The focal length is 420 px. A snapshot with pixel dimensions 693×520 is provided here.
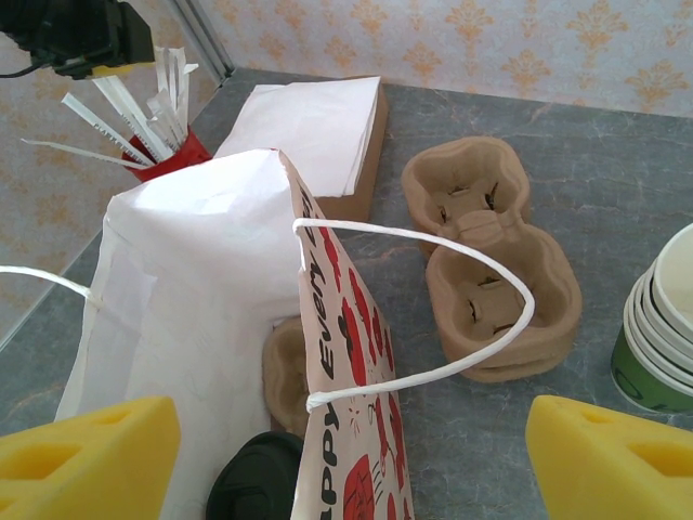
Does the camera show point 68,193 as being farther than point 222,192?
Yes

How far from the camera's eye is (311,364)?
160mm

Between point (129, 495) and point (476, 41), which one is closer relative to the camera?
point (129, 495)

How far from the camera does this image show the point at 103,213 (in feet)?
2.404

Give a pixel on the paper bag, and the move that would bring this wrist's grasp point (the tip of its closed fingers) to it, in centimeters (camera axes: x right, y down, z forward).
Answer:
[196,283], offset (-11.3, -1.6, 21.6)

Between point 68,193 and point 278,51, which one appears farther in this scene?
point 278,51

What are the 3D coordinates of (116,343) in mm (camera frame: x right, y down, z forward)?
(-129, 48, 232)

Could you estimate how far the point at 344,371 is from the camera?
20.2 centimetres

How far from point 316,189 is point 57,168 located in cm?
44.7

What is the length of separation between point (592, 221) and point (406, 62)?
1.134ft

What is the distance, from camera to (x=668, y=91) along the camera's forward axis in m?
0.468

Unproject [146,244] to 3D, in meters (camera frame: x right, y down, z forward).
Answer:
(-0.129, -0.008, 0.265)

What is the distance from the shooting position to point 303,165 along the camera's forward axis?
0.520m

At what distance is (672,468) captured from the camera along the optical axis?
70mm

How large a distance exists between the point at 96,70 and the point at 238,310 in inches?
11.17

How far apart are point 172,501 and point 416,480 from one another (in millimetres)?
205

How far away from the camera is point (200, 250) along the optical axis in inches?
11.58

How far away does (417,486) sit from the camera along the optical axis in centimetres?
36.1
